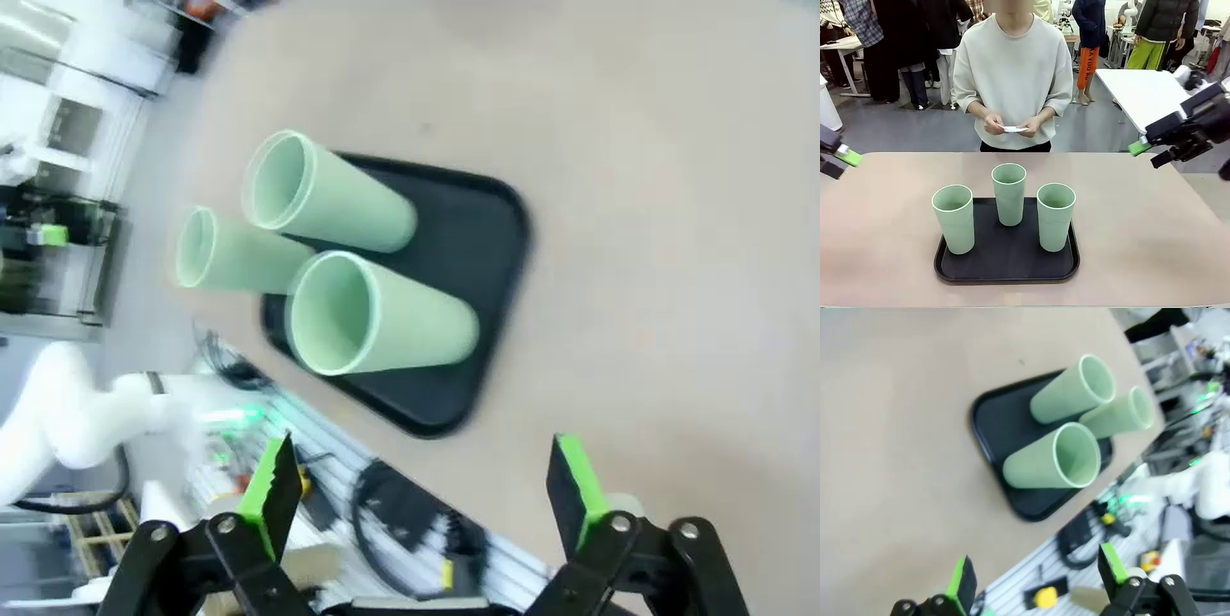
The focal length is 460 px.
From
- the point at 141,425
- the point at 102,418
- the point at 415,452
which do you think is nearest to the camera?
the point at 415,452

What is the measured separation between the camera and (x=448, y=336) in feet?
1.293

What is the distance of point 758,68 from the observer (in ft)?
0.952

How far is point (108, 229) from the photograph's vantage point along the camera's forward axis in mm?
3316

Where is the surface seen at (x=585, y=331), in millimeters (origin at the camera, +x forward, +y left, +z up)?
(377, -149, -9)

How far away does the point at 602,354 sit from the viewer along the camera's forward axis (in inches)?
14.42

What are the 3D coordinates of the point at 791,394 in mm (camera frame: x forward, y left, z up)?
(270, -294, -57)

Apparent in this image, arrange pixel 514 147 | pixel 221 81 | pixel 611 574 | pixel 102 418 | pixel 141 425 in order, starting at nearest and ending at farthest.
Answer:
pixel 611 574
pixel 514 147
pixel 102 418
pixel 141 425
pixel 221 81

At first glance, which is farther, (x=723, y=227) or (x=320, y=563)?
(x=320, y=563)

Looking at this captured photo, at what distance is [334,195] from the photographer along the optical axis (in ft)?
1.252

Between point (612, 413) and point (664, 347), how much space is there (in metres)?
0.069

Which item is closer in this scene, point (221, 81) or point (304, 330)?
point (304, 330)

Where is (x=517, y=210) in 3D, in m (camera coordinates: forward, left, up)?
(0.413, -0.099, 0.101)

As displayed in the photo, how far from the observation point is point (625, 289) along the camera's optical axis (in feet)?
1.179

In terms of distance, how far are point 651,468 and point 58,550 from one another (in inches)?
149.56

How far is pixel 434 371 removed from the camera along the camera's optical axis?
46.0 cm

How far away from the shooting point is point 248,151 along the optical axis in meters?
0.690

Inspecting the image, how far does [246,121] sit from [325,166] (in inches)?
17.76

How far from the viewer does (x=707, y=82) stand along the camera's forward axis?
32.0 centimetres

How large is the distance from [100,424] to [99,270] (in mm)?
3613

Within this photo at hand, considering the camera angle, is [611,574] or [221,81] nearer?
[611,574]

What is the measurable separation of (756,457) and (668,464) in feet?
0.251

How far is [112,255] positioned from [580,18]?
13.659 ft
